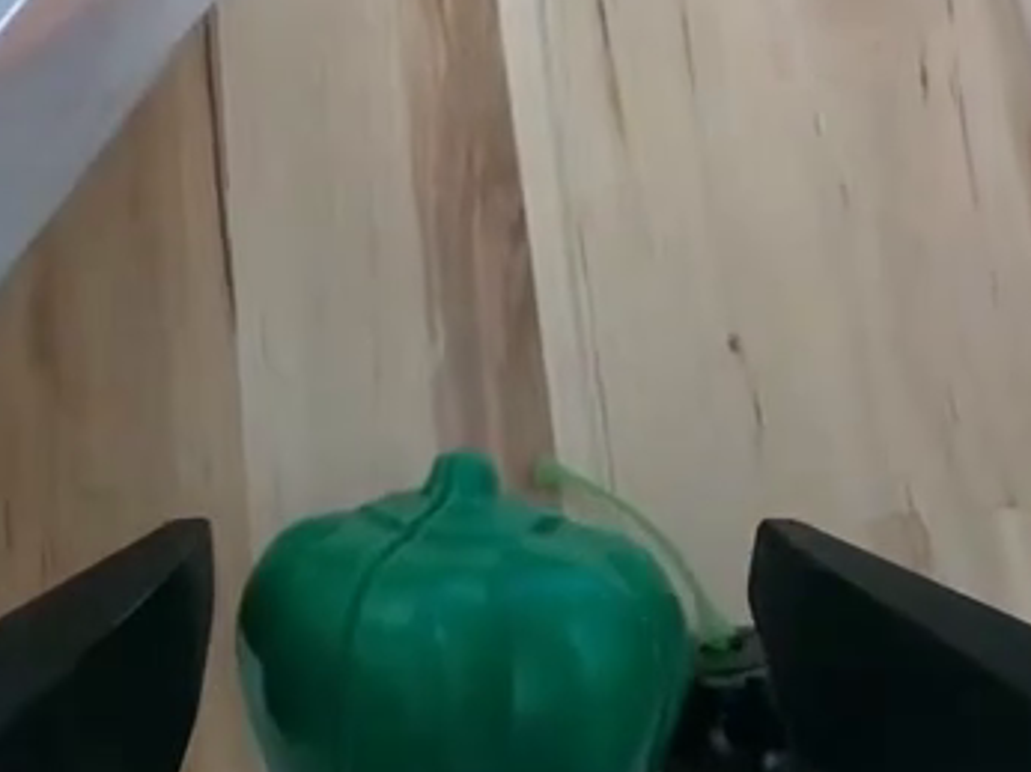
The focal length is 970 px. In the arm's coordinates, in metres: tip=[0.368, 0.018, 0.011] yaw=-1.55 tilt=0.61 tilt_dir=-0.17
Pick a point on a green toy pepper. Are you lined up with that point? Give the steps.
Green toy pepper: at (463, 678)
Going straight down, the gripper lands at: (503, 570)
Gap right in the image ~ -0.008 m
Gap up in the image ~ -0.012 m
Image right, in the arm's axes = (cos(yaw), sin(yaw)) = (cos(-1.55), sin(-1.55)) = (0.021, -1.000)
Image up, in the arm's axes = (-sin(yaw), cos(yaw)) = (1.000, 0.021)
Move = gap right * image right + gap up * image up = -0.008 * (0.021, -1.000) + (-0.012) * (1.000, 0.021) = (-0.012, 0.008) m
Target = tip + move = (0.368, 0.018) + (-0.012, 0.008) = (0.356, 0.026) m
Distance to move = sqrt((-0.012)**2 + 0.008**2) = 0.014 m
Lined up (within 0.02 m)? 0.014 < 0.02, so yes
